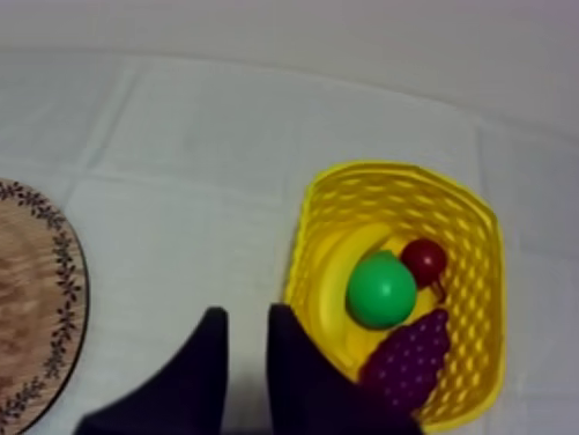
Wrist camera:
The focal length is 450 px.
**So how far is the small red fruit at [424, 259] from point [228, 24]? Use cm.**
36.3 cm

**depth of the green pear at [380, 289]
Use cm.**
37.2 cm

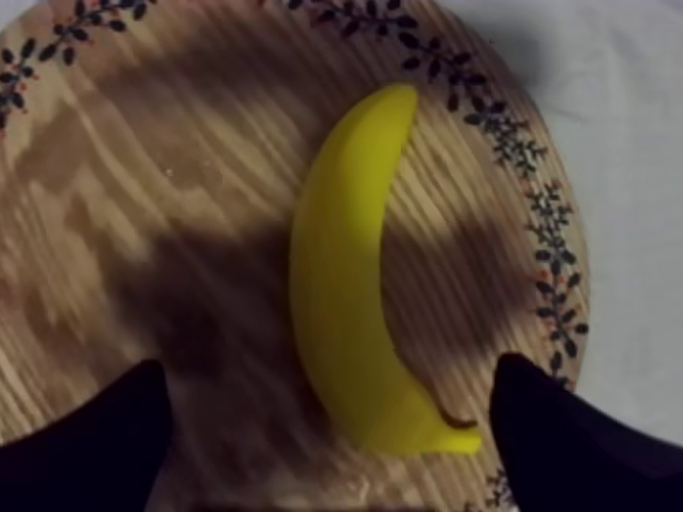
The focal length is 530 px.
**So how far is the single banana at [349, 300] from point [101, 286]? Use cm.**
9.8 cm

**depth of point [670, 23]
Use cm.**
21.1 cm

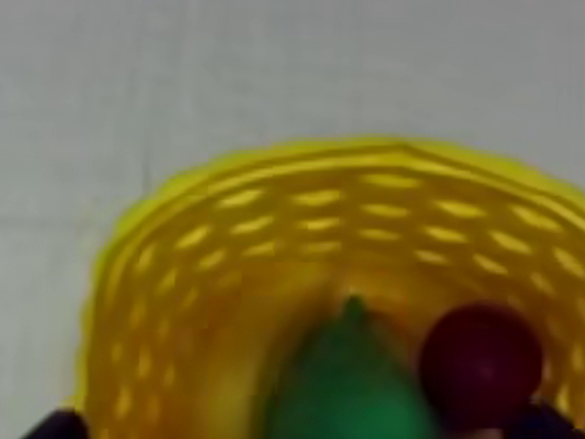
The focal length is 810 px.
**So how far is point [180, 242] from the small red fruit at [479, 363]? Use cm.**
11.6 cm

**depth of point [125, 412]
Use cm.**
23.3 cm

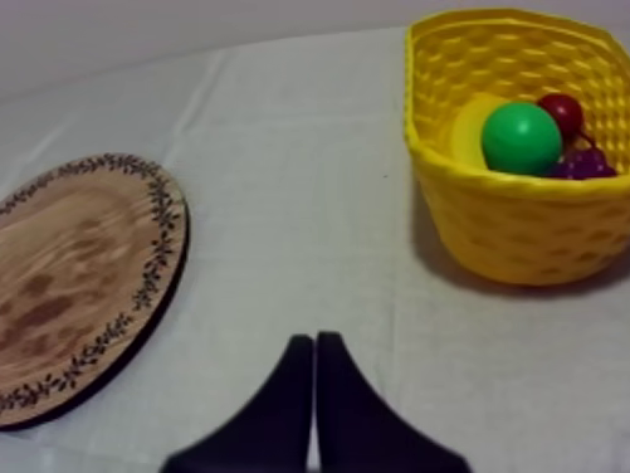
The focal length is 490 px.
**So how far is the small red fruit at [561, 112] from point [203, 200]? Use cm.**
31.0 cm

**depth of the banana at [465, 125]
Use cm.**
40.7 cm

